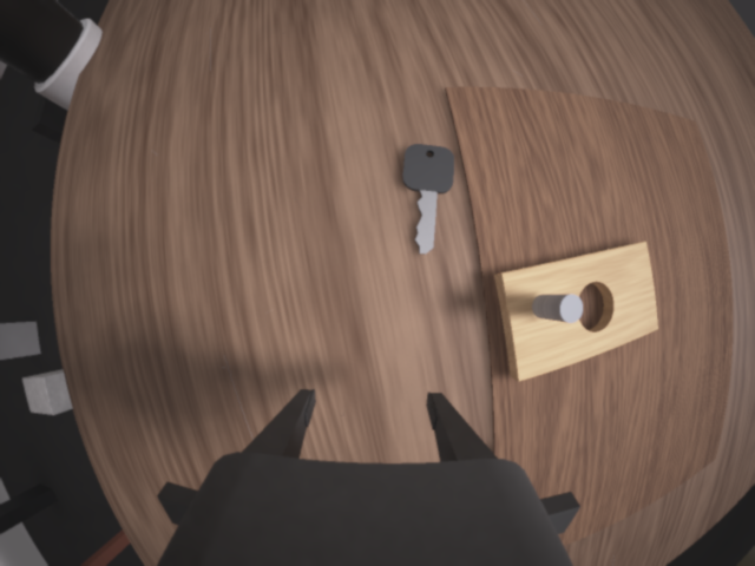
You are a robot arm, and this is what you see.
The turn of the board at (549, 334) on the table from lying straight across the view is 11°.
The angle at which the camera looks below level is 88°.
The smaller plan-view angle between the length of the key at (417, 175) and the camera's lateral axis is 84°.
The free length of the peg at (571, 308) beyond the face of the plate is 0.025 m.
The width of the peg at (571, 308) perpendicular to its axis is 0.011 m.
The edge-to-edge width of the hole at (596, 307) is 0.025 m.
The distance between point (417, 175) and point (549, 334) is 0.094 m.
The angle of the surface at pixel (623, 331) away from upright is 90°.
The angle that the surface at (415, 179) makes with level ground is 0°.
